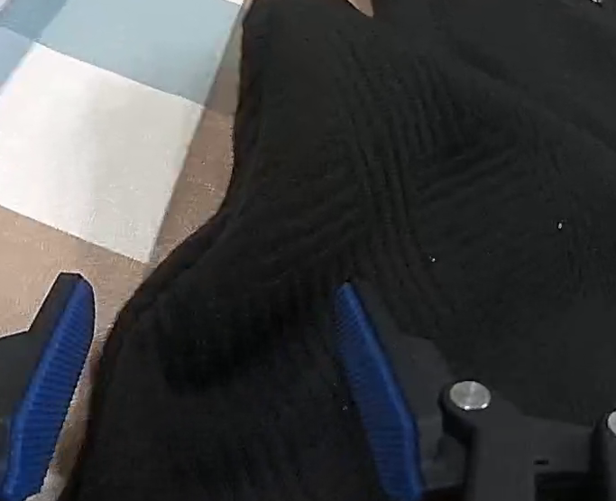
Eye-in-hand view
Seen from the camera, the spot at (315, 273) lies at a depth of 6 in.
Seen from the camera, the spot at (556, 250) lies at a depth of 8 in.
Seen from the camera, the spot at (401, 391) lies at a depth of 3 in.
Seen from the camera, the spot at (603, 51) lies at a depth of 15 in.
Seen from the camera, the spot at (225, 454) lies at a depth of 5 in.
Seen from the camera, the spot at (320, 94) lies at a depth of 6 in.
